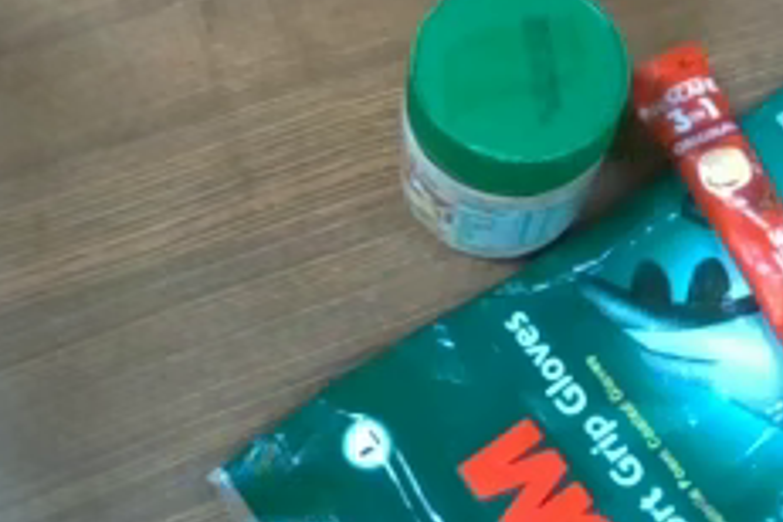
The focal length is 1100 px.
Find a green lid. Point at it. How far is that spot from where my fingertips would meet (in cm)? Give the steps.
Where the fingertips would meet: at (375, 514), depth ≈ 9.5 cm
Green lid: at (523, 72), depth ≈ 32.6 cm
Ahead = object depth − fingertip depth = 32.6 − 9.5 = 23.1 cm
Right of the fingertips ≈ 4.2 cm
Down from the fingertips ≈ -4.9 cm
Straight-line distance = √(ahead² + right² + down²) = √(23.1² + 4.2² + (-4.9)²) = 24.0 cm
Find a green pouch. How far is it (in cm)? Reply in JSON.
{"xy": [560, 496], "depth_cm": 33.6}
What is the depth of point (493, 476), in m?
0.34
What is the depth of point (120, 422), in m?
0.36
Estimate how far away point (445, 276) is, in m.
0.39
